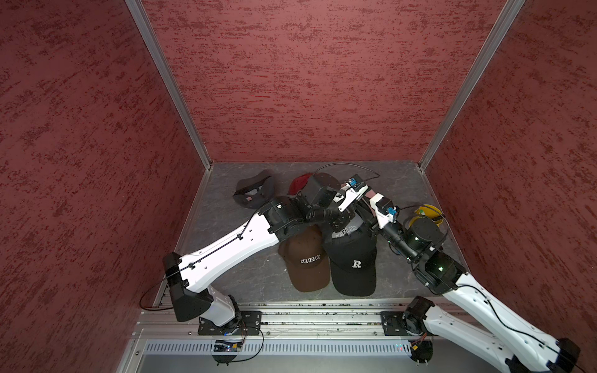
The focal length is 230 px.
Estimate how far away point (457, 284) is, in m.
0.482
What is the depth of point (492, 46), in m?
0.795
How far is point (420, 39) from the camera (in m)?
0.797
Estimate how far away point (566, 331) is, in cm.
58.3
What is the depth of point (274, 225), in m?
0.440
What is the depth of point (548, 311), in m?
0.625
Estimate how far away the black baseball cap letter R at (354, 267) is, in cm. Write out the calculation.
Opposite edges: (331, 267), (377, 267)
Actual size ≈ 18.1 cm
Size in the image = 377 − 331 = 46 px
Distance = focal length × actual size ÷ size in the image = 230 × 18.1 ÷ 46 = 90.5 cm
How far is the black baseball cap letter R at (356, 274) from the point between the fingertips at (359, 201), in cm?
34.7
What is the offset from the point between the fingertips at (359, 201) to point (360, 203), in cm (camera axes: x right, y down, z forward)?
-0.2, 0.3, -2.5
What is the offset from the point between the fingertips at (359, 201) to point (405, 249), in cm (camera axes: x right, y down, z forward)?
8.6, 10.9, -11.1
